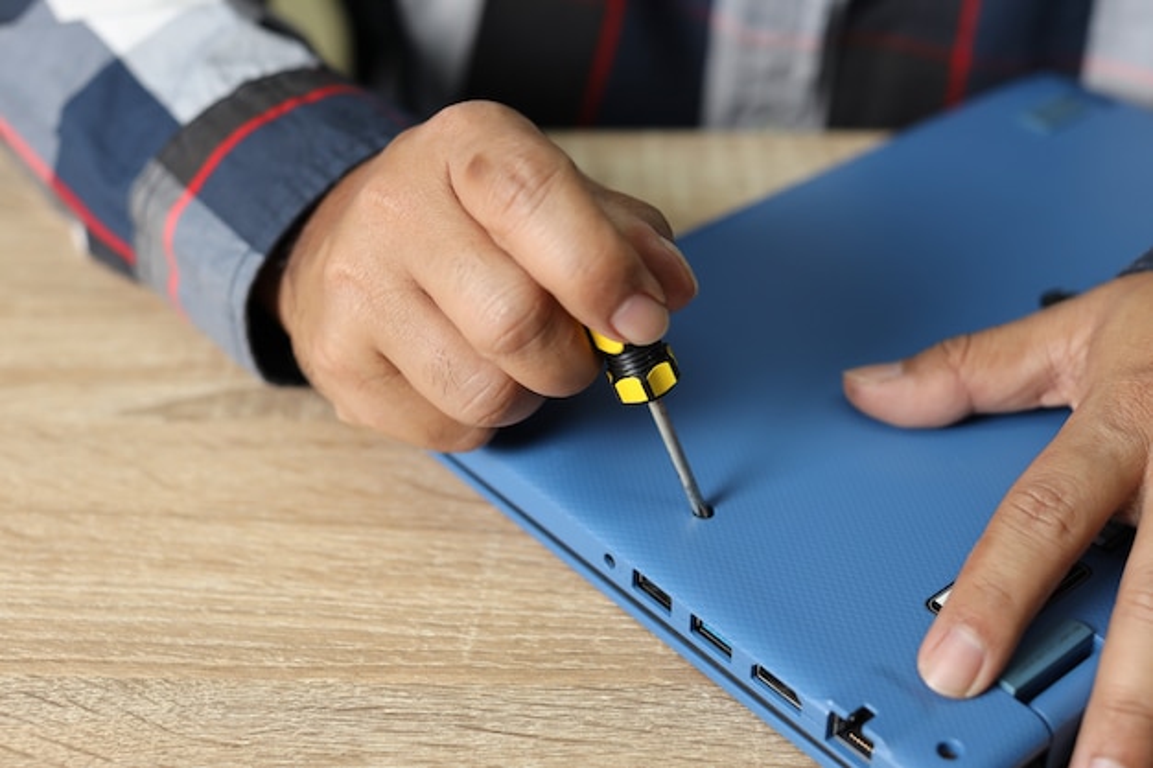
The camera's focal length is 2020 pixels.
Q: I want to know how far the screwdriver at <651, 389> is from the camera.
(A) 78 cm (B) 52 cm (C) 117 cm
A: B
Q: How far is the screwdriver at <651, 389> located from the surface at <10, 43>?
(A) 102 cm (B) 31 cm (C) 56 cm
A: B
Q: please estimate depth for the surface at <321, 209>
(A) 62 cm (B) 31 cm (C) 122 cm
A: A
